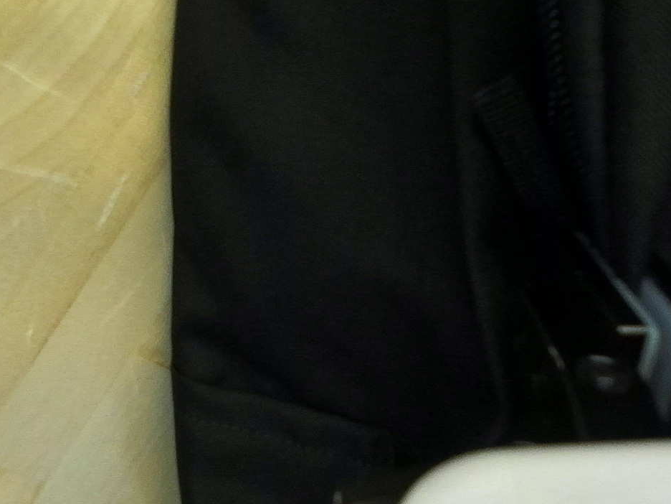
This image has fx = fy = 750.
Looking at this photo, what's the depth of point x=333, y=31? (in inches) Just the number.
7.7
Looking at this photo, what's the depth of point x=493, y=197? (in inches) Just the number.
6.5
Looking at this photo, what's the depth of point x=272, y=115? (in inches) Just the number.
7.8
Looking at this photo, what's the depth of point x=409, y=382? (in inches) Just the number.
8.0
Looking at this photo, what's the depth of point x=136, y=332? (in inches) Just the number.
10.1
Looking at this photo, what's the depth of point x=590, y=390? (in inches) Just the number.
4.7
